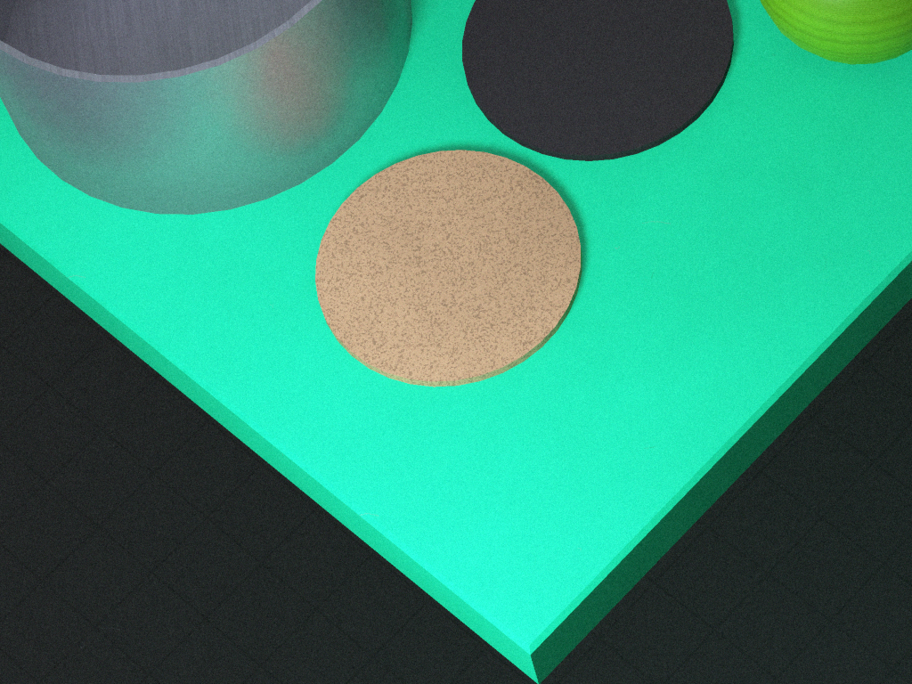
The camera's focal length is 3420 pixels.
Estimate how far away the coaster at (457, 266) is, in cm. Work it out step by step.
Real span ≈ 9.9 cm
Endpoints: (317, 294), (579, 242)
Span in the image = √((579 − 317)² + (294 − 242)²) = 267 px
Distance from the camera = focal length × real span ÷ span in the image = 3420 × 9.9 ÷ 267 = 126.8 cm
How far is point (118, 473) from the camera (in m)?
2.192
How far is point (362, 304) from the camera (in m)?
1.268
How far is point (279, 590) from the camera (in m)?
2.135
